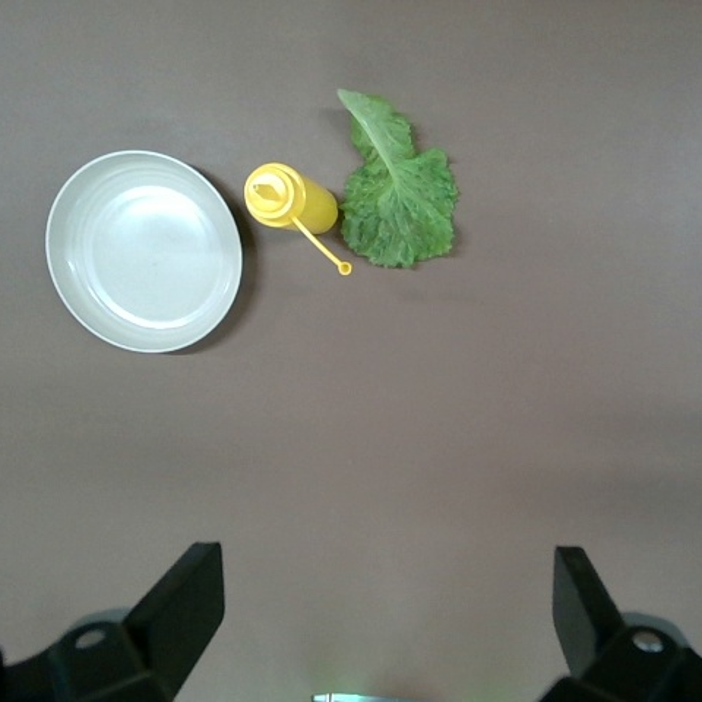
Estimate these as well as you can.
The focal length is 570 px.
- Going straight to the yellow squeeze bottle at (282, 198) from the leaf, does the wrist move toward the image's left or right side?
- Left.
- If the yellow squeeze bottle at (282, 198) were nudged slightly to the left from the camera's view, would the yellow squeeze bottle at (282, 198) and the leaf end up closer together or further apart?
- Further apart.
